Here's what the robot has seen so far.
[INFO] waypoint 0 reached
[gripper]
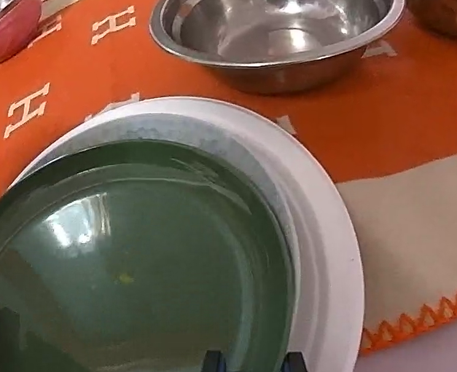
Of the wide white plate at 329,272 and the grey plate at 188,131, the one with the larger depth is the grey plate.
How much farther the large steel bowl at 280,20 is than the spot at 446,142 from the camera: 7.6 centimeters.
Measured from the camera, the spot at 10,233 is 17.7 centimeters away.
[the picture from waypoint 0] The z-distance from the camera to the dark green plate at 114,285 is 15.1 centimeters.
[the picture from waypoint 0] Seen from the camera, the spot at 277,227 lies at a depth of 13.7 centimeters.
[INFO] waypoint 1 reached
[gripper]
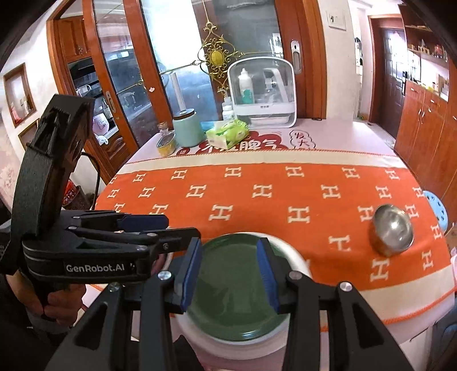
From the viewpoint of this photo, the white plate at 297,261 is 26.0 centimeters away.
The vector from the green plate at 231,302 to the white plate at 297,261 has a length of 12.5 centimeters.
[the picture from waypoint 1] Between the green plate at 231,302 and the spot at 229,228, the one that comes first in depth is the green plate at 231,302.
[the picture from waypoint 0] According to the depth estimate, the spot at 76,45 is 32.9 centimeters from the camera.
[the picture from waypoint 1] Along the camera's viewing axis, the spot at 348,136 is 55.3 centimeters out.
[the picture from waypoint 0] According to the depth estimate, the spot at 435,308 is 13.9 centimeters from the camera.
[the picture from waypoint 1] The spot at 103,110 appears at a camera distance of 126.6 centimeters.
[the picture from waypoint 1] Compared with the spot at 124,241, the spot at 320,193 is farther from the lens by 28.5 centimeters.
